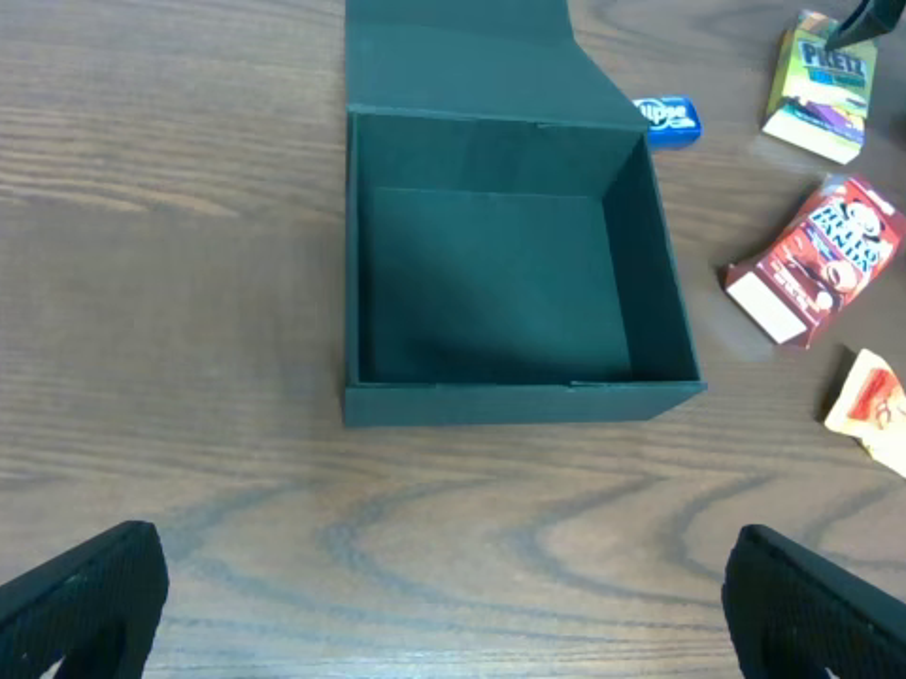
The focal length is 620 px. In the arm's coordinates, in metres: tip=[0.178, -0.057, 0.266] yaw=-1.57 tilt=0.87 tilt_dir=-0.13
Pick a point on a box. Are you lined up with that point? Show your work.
Box: pixel (518, 319)
Spot straight below the gripper: (357, 590)
Error right in the picture: about 0.099 m
Error up in the picture: about 0.176 m
Picture right, in the arm's axes = (cos(yaw), sin(yaw)) = (cos(-1.57), sin(-1.57)) = (0.001, -1.000)
Picture up, in the arm's axes = (-sin(yaw), cos(yaw)) = (1.000, 0.001)
Move = error right * picture right + error up * picture up = 0.099 * (0.001, -1.000) + 0.176 * (1.000, 0.001) = (0.176, -0.099) m
Target = tip + move = (0.178, -0.057) + (0.176, -0.099) = (0.354, -0.156) m
Length of the move = sqrt(0.176^2 + (-0.099)^2) = 0.202 m
Lined up (within 0.02 m)? 0.202 >= 0.02, so no
